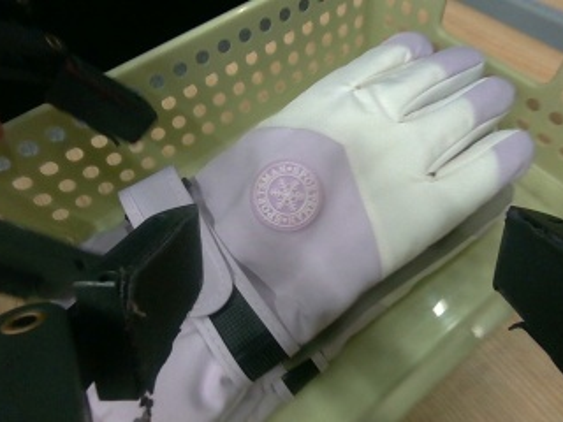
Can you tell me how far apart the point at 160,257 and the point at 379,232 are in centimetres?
9.9

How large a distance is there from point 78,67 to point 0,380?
0.145 meters

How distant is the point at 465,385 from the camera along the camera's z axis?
0.173 m

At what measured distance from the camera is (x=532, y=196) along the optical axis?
21.6cm

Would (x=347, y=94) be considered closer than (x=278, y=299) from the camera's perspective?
No

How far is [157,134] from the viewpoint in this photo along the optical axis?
246mm

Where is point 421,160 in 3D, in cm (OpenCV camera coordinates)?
(6.0, -2.2, 16.0)

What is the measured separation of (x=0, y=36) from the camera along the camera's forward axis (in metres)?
0.145

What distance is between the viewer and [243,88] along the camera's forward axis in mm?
259

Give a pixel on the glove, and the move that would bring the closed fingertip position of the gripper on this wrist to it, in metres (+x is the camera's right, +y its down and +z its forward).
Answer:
(317, 194), offset (-0.002, -0.013, 0.046)

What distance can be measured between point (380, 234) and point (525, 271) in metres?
0.071

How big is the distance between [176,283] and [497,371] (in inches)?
6.56

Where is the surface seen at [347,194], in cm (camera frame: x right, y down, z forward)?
(2.8, -0.7, 15.8)

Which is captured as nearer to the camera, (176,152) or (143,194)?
(143,194)

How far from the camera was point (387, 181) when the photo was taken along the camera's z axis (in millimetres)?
158

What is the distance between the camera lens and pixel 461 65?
0.606ft

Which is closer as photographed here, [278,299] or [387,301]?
[278,299]

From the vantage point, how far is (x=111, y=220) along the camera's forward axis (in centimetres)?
25.5

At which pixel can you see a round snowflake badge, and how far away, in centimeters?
(287,196), 15.6 centimeters
